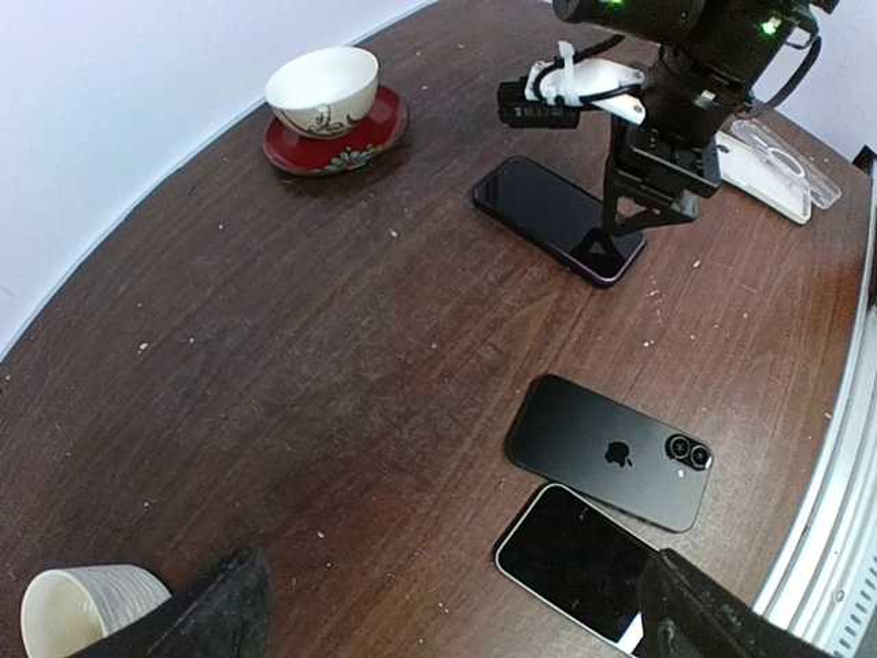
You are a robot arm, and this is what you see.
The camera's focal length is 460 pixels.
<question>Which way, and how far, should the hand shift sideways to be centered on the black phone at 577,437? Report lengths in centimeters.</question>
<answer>About 8.5cm right, I think.</answer>
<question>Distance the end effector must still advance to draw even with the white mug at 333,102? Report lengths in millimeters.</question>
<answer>It's 368mm.</answer>
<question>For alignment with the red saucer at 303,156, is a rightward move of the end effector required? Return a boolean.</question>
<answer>False</answer>
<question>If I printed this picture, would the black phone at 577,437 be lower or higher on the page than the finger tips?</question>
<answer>In the picture, the black phone at 577,437 appears higher than the finger tips.</answer>
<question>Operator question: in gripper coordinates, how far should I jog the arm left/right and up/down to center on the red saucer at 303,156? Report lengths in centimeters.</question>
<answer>Move 15.4cm left and 8.3cm up.</answer>
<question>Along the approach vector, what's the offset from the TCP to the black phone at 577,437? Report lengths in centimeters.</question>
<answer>The black phone at 577,437: 19.3cm.</answer>
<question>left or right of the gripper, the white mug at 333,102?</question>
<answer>Left.</answer>
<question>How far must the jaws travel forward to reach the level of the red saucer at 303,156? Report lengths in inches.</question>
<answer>Around 15.8in to go.</answer>
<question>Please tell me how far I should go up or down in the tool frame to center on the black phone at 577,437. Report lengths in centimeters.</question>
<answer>Move the gripper 10.0cm down.</answer>
